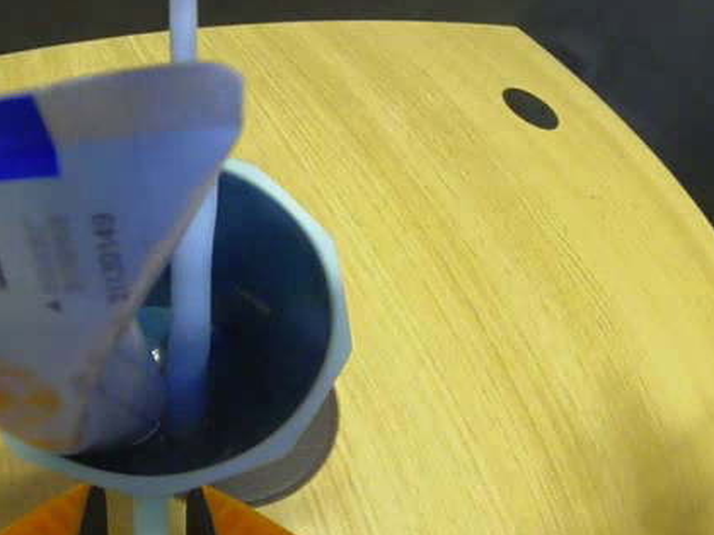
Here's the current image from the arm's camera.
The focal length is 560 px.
<question>In the actual world, the spot at (72, 0) is how far from the spot at (75, 510) in mm?</question>
<answer>387 mm</answer>
<question>The spot at (319, 201) nearer to the lens than the spot at (75, 510)?</question>
<answer>no</answer>
<question>What distance separates the spot at (72, 0) from the camera in mm?</question>
<answer>318 mm</answer>
